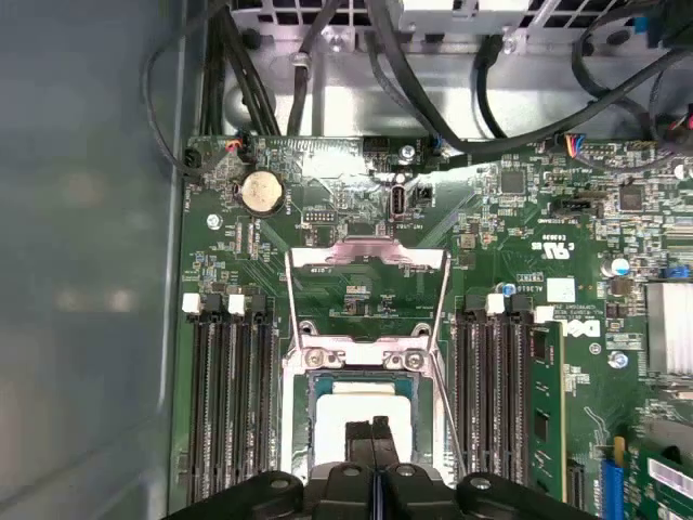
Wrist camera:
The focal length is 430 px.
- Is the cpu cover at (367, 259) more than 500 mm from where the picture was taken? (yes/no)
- No
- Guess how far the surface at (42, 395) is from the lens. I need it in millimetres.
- Somewhere near 122 mm.
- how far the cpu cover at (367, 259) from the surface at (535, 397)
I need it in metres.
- Roughly 0.096 m.
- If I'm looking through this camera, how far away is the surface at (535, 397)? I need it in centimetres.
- Roughly 18.9 cm.
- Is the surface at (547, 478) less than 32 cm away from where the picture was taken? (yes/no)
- Yes
